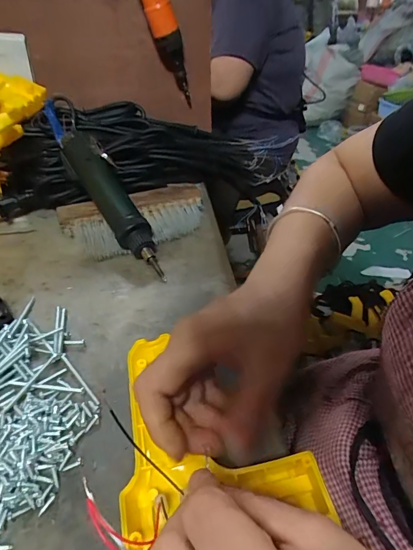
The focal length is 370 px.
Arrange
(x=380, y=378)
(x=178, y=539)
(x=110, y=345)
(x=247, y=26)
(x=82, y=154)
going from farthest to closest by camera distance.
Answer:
(x=247, y=26) > (x=82, y=154) > (x=380, y=378) > (x=110, y=345) > (x=178, y=539)

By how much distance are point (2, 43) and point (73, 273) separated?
1.221 ft

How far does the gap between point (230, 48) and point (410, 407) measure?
3.320ft

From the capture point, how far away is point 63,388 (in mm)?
303

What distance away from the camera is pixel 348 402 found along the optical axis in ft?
1.26

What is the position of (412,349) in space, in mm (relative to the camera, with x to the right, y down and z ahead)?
(135, 49, 245)

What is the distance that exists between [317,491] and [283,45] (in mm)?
1113

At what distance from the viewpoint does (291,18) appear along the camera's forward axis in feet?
3.27

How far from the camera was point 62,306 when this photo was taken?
38.8 centimetres

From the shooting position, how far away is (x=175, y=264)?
442mm

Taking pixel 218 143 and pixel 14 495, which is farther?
pixel 218 143

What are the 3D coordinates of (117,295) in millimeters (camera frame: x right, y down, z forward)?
(-94, 22, 396)

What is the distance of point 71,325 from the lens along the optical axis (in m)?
0.37

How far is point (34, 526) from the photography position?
0.23m

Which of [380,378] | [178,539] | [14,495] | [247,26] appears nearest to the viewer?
[178,539]

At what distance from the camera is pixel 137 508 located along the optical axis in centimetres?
21.9

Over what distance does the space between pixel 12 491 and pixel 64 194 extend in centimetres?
37.7

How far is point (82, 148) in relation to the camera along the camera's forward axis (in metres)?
0.48

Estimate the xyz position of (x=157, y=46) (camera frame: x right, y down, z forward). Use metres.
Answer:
(-0.077, -0.359, 0.584)

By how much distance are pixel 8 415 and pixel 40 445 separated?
1.62 inches

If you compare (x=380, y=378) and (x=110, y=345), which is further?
(x=380, y=378)

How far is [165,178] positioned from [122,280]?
0.749 ft

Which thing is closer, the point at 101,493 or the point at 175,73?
the point at 101,493
